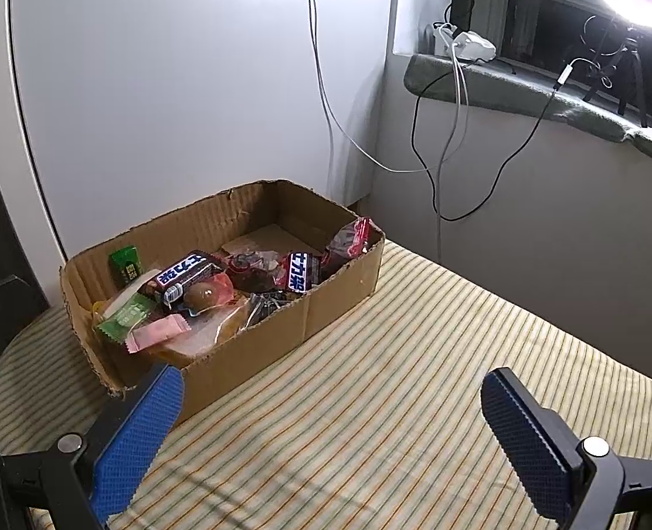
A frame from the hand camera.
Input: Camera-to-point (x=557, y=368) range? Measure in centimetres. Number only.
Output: 27.8
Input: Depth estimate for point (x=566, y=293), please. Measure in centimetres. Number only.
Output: 60.1
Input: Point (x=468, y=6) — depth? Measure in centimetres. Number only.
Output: 96.2
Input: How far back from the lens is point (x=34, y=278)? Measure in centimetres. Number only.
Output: 27.9
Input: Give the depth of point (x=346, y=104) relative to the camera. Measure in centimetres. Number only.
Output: 59.8
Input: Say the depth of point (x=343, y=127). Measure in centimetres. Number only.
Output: 62.3
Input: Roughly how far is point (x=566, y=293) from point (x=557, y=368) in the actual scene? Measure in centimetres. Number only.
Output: 41.6
